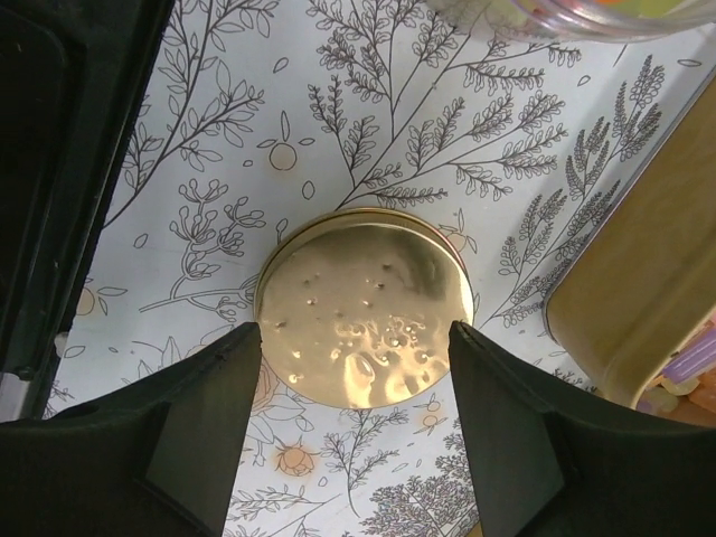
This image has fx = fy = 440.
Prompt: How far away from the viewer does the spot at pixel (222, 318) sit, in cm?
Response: 17.0 centimetres

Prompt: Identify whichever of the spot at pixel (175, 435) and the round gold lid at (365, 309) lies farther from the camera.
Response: The round gold lid at (365, 309)

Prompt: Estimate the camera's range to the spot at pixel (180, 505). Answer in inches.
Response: 3.3 inches

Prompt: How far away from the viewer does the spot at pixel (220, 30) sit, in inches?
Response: 5.0 inches

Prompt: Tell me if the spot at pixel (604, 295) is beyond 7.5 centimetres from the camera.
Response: Yes

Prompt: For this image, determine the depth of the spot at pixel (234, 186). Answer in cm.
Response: 14.8 centimetres

